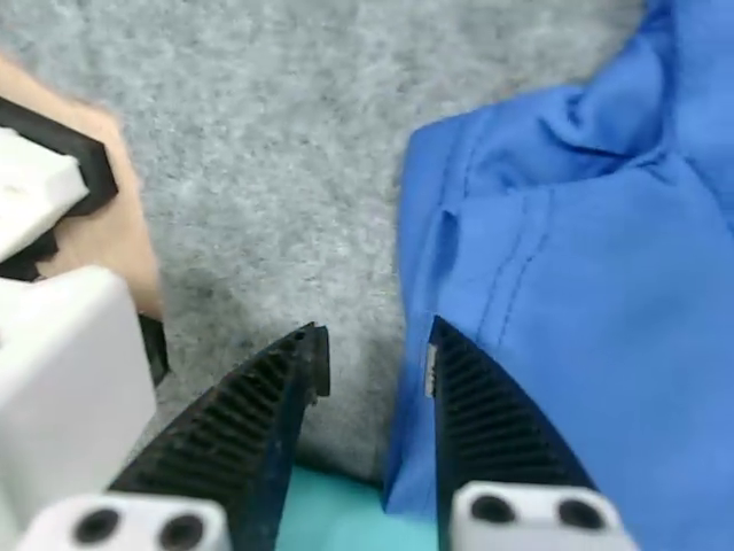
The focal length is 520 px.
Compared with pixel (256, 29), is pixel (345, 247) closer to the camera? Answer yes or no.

No.

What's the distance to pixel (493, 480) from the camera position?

8.3cm.

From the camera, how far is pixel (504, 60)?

10.9cm.

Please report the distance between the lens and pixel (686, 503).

15.4cm.

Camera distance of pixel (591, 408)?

13.9cm.

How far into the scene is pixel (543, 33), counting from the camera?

10.6cm.

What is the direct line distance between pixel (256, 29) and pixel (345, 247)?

5.3cm.

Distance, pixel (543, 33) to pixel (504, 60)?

0.9cm.

